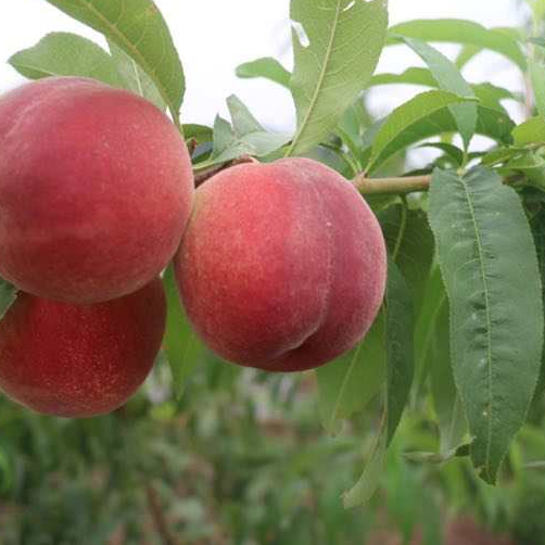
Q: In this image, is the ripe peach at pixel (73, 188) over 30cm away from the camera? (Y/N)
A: Y.
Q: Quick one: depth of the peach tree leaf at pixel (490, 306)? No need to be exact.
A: 48cm.
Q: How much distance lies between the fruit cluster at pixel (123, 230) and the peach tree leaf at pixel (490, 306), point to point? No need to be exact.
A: 13cm.
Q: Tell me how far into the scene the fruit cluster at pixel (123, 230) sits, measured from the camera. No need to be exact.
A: 44cm.
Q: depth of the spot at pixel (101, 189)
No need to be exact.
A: 43cm.
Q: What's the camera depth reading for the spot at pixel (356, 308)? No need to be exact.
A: 46cm.
